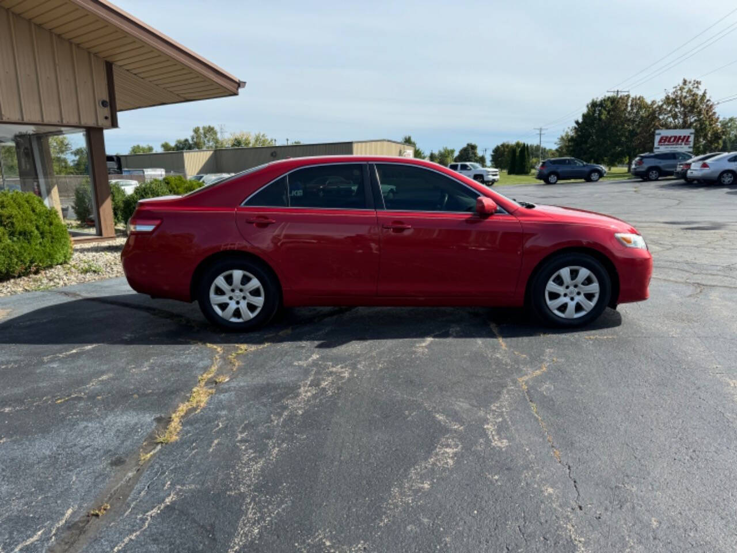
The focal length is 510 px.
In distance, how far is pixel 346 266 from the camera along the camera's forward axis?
4.71 m

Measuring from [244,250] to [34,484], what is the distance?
2521 mm

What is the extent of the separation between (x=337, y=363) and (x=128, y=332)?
7.48 feet

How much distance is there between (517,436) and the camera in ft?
9.75

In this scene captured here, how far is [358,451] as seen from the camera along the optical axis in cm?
285

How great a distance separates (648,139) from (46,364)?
54882 millimetres

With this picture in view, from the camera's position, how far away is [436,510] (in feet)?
7.79

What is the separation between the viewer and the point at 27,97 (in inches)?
340

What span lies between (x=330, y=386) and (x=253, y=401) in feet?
1.81

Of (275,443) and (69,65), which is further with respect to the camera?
(69,65)

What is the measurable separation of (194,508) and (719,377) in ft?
12.1

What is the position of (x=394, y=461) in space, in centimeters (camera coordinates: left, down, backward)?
(-14, 100, -276)

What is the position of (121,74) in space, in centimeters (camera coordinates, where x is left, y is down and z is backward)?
(515, -422, -1059)

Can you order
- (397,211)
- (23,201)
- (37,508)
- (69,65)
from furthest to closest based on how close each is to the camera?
(69,65)
(23,201)
(397,211)
(37,508)

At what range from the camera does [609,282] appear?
15.7 ft

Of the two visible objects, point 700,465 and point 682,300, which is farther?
point 682,300

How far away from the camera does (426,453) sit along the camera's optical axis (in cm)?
282

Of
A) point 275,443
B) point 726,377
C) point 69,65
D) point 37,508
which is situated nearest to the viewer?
point 37,508

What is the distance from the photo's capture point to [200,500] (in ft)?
8.07

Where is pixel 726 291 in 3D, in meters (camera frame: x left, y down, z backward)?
(-4.32, 0.18, -6.12)

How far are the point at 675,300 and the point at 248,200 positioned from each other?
4851mm

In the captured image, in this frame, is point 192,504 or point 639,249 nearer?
point 192,504

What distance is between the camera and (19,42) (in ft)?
27.6
